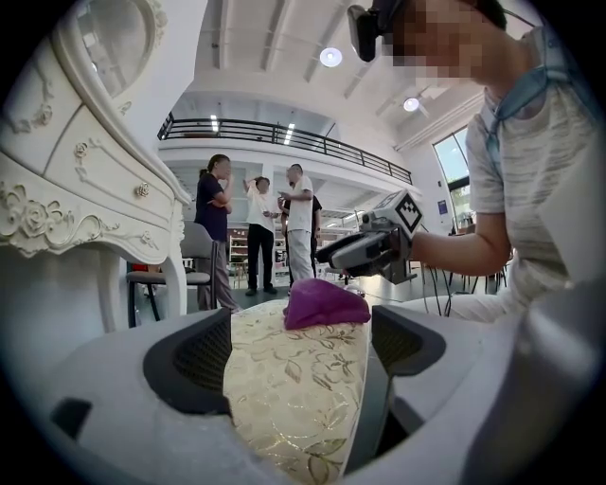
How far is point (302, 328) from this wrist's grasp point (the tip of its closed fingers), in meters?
0.115

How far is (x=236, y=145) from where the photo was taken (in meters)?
2.380

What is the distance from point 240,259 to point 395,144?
21.786 ft

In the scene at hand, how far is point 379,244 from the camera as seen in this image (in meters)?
0.206

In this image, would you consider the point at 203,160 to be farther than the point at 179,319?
Yes

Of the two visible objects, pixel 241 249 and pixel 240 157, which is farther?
pixel 241 249

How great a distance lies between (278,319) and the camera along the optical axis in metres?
0.224

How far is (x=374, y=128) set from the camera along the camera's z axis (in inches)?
155.12

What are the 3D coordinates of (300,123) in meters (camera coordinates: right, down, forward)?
(-0.072, -3.318, 3.448)

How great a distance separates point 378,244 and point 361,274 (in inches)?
2.22

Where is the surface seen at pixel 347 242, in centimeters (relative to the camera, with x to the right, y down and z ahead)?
(8.5, 0.5, 26.9)

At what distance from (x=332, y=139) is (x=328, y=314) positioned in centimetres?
444.1

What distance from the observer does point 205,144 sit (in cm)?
217.2

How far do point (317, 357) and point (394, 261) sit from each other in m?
0.187

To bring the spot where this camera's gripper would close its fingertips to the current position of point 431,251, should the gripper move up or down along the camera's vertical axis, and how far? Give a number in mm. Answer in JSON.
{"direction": "up", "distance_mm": 29}

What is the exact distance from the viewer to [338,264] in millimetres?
203

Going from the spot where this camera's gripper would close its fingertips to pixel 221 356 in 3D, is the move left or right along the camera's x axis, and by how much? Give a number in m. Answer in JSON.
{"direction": "left", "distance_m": 0.065}

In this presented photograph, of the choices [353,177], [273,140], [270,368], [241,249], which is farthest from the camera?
[241,249]

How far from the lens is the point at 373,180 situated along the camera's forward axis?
3591 mm

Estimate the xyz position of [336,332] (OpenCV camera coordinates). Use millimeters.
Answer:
(47, 132, 177)

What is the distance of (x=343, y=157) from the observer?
3.596m

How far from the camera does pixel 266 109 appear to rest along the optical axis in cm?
311.0

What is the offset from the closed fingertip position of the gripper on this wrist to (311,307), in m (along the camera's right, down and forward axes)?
(0.004, 0.048, 0.091)

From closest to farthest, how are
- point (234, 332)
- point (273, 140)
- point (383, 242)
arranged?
point (234, 332) < point (383, 242) < point (273, 140)

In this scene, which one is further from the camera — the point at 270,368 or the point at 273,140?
the point at 273,140

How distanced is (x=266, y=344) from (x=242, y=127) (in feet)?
13.198

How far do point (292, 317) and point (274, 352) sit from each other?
0.215 ft
